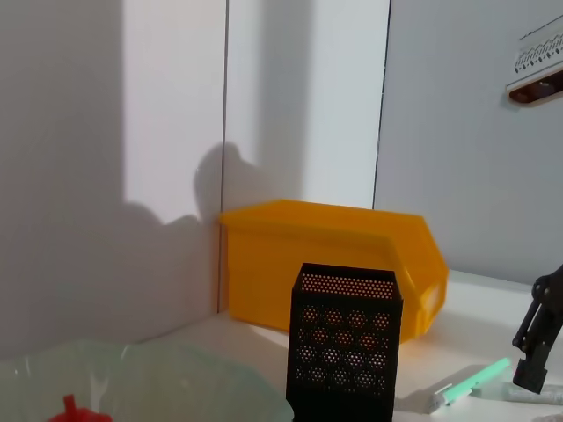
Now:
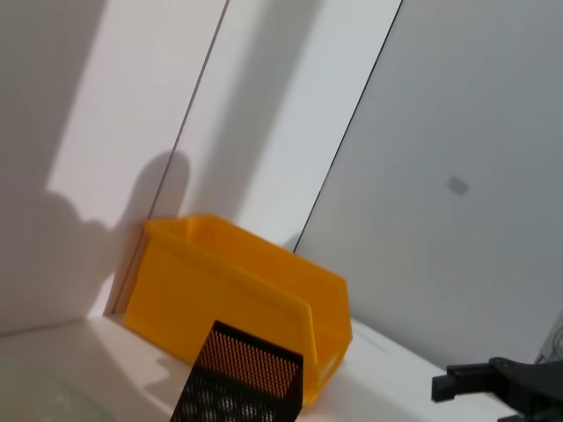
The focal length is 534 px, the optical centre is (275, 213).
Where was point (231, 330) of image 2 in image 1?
[320, 268]
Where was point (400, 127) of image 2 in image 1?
[434, 70]
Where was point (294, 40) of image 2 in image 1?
[302, 16]
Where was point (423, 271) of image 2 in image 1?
[505, 199]
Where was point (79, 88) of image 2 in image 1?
[125, 103]
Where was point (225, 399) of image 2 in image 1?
[330, 316]
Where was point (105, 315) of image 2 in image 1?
[211, 315]
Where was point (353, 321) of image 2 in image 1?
[450, 270]
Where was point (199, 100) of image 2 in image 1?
[232, 92]
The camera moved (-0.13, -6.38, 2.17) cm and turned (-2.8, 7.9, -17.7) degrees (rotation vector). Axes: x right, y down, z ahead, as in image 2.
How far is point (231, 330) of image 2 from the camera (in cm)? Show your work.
Same point in image 1: (320, 268)
Lens distortion: small
Corrected for the turn = (320, 268) rotated by (2.8, -7.9, 17.7) degrees = (233, 242)
Parallax in y = 242 - 330 = -88 px
Pixels from centre = 242 - 213 = 29 px
Depth = (focal length * move down - pixels from centre * move ahead) / parallax = (534 * (-6.38) - 29 * 2.17) / (-88) = (-3406.92 - 62.93) / (-88) = -3469.85 / (-88) = 39.4 cm
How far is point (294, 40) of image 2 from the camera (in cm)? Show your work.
Same point in image 1: (302, 16)
Lens distortion: small
Corrected for the turn = (302, 16) rotated by (2.8, -7.9, 17.7) degrees = (293, -6)
Parallax in y = -6 - 40 = -46 px
Pixels from centre = -6 - 213 = -219 px
Depth = (focal length * move down - pixels from centre * move ahead) / parallax = (534 * (-6.38) - (-219) * 2.17) / (-46) = (-3406.92 - (-475.23)) / (-46) = -2931.69 / (-46) = 63.7 cm
